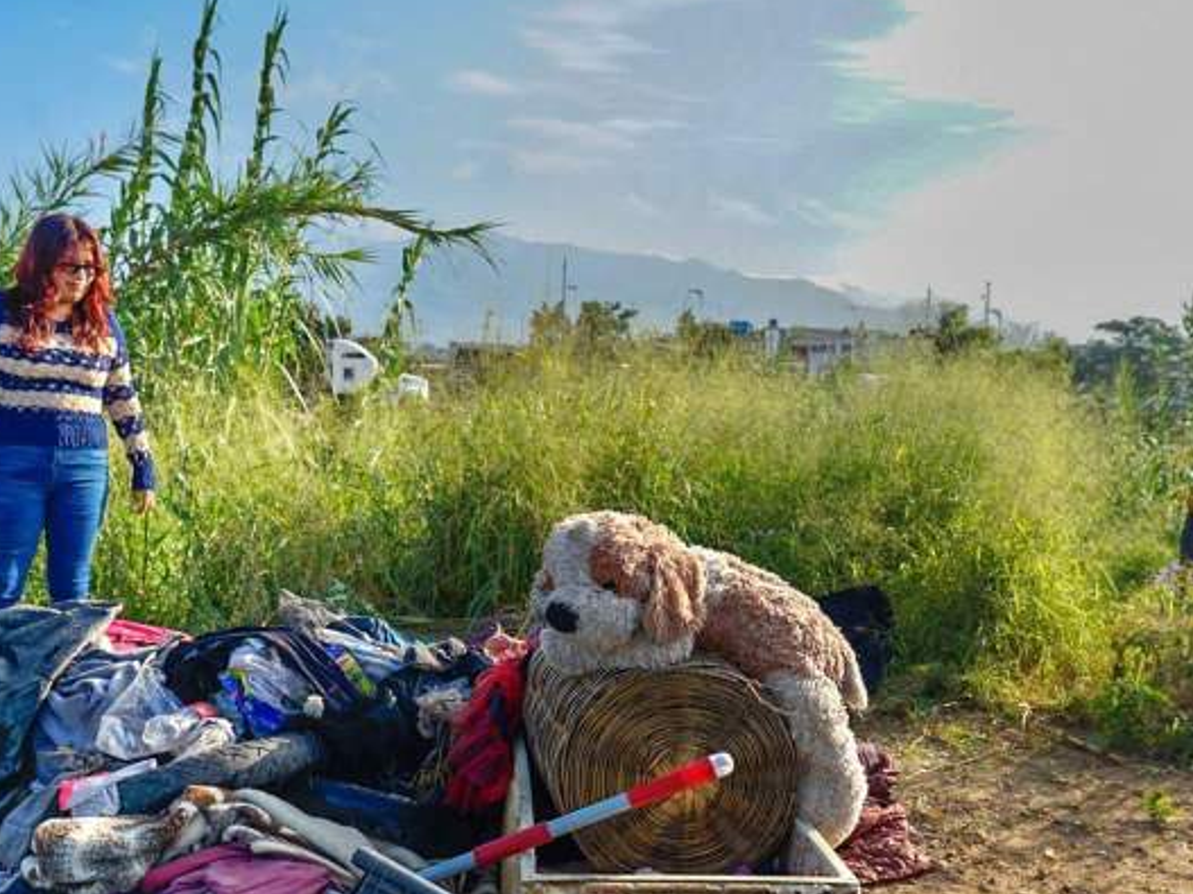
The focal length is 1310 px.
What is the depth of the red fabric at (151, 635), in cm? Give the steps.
Opposite edges: (109, 623), (186, 639)
Actual span: about 25.3 cm
Span in pixels = sqrt((186 - 109)^2 + (639 - 623)^2) = 79 px
Depth = focal length * actual span / span in pixels = 1310 * 25.3 / 79 = 419.5 cm
